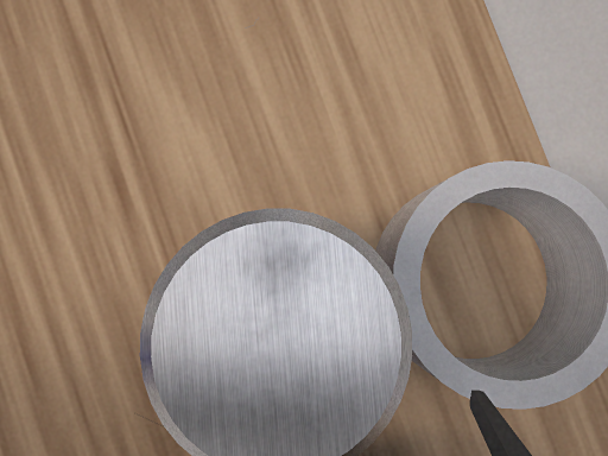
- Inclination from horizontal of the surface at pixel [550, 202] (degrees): 88
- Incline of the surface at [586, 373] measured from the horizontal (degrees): 0
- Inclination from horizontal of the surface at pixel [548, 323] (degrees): 90
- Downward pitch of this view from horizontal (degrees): 85
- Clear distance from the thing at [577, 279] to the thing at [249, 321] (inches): 0.3
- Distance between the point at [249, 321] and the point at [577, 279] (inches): 6.4
